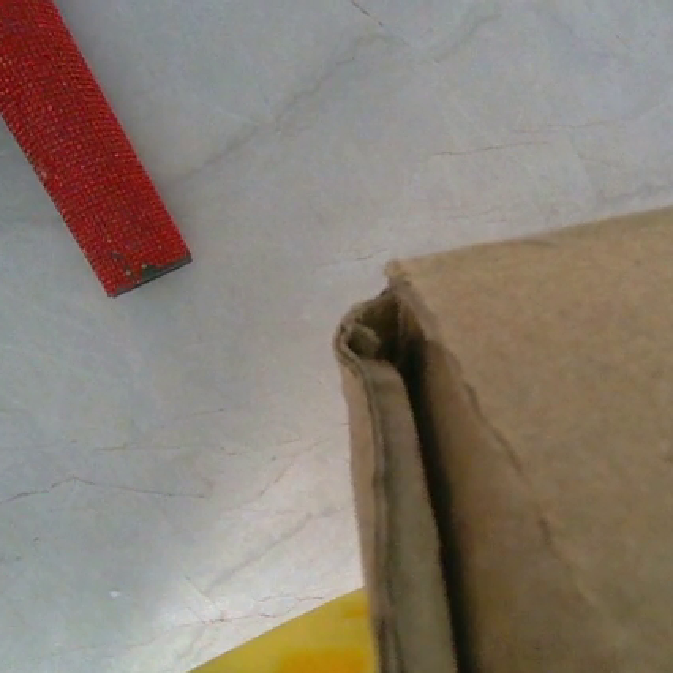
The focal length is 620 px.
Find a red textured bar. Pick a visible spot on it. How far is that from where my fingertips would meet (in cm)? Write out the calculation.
Where the fingertips would meet: pixel (429, 615), depth ~ 9.3 cm
Red textured bar: pixel (16, 43), depth ~ 22.4 cm
Ahead = object depth - fingertip depth = 22.4 - 9.3 = 13.1 cm
Right of the fingertips ~ -14.9 cm
Down from the fingertips ~ -15.8 cm
Distance = sqrt(ahead**2 + right**2 + down**2) = sqrt(13.1**2 + (-14.9)**2 + (-15.8)**2) = 25.4 cm
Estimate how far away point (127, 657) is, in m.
0.309
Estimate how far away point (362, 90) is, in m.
0.296
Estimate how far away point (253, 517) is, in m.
0.315
